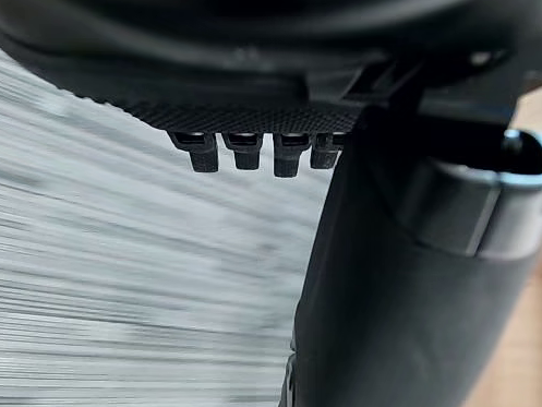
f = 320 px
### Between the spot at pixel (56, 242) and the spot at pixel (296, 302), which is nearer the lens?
The spot at pixel (56, 242)

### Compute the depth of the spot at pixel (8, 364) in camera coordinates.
Roughly 45.3 centimeters

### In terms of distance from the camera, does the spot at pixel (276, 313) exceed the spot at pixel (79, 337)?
Yes

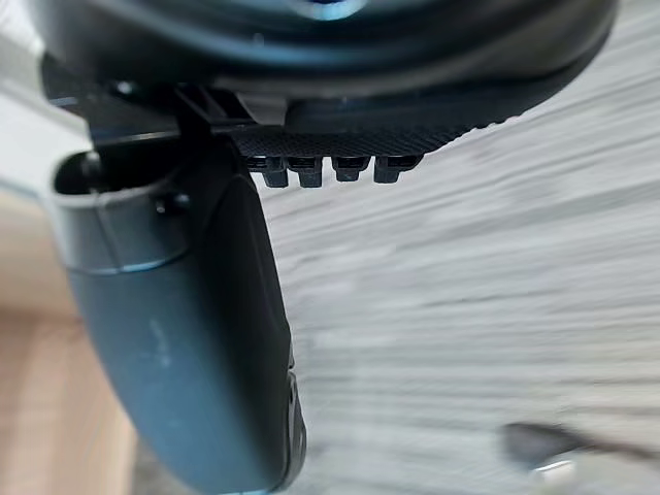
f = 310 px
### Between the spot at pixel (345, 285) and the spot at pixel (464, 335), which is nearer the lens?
The spot at pixel (464, 335)

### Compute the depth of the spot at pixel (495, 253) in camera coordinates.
Roughly 55.6 centimeters

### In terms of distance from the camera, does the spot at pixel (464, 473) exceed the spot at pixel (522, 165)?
No

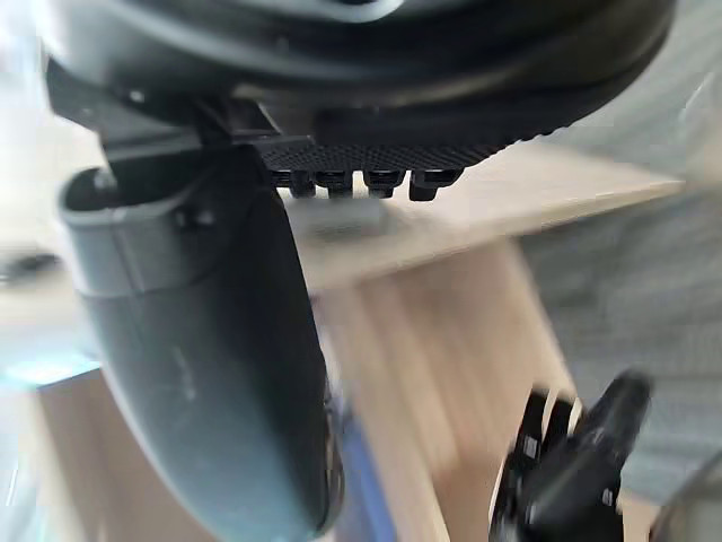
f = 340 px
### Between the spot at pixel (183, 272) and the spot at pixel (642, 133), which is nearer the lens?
The spot at pixel (183, 272)

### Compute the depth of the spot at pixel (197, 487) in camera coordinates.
Roughly 6.4 centimeters

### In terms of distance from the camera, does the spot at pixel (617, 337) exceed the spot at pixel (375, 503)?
Yes

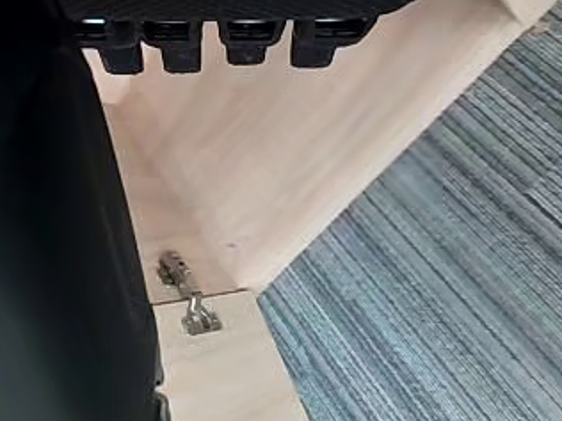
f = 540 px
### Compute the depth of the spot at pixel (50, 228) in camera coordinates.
Roughly 5.5 centimeters

